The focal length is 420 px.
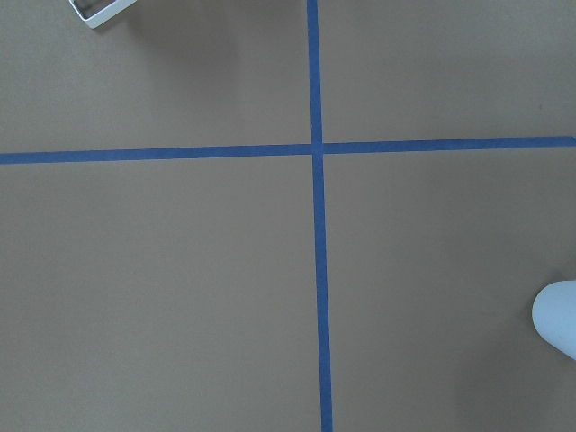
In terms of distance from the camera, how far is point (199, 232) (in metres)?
0.376

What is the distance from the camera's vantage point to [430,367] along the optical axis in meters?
0.370

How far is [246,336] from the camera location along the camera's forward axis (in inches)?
14.64

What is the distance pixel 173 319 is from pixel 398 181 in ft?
0.774

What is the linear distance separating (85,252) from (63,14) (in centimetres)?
22.0

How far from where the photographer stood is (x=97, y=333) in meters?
0.373

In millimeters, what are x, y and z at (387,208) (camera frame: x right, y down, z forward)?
(89, -9, 376)

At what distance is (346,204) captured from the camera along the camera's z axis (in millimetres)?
376

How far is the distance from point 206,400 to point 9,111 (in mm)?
318

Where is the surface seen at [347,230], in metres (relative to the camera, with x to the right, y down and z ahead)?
(0.053, 0.011, 0.375)

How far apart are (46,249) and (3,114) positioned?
5.14 inches

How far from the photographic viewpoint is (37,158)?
379 mm

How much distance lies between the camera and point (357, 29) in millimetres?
382

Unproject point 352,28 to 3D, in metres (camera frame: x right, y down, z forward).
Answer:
(0.058, -0.174, 0.382)

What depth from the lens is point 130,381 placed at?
14.61 inches

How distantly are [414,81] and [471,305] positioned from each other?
0.208 metres

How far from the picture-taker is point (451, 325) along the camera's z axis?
1.218ft

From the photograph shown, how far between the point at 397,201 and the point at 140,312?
25.0 centimetres
